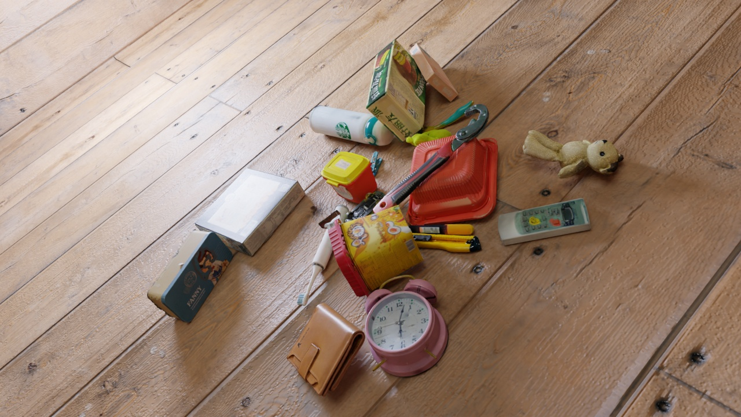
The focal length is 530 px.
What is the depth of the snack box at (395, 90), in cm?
114.8
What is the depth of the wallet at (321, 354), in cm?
79.3
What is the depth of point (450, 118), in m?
1.086
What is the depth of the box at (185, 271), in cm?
102.6
